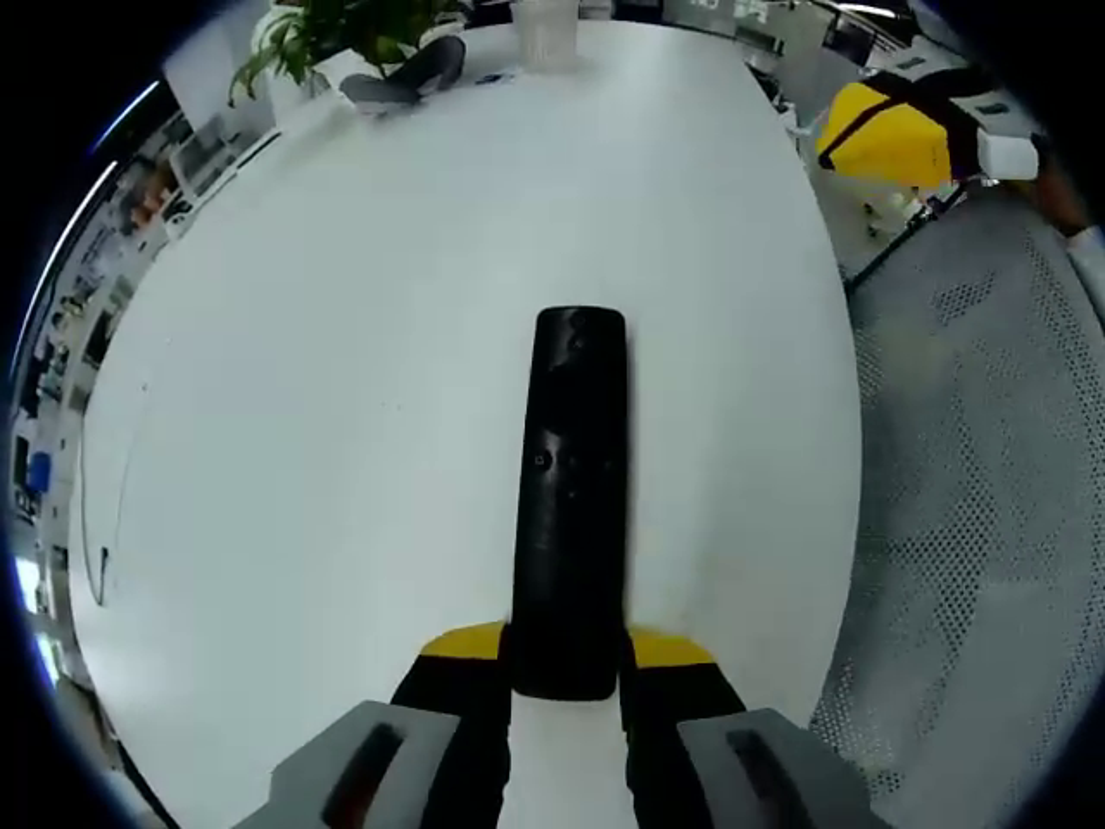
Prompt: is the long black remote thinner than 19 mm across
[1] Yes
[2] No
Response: [2] No

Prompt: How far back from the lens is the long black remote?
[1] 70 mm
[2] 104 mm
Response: [2] 104 mm

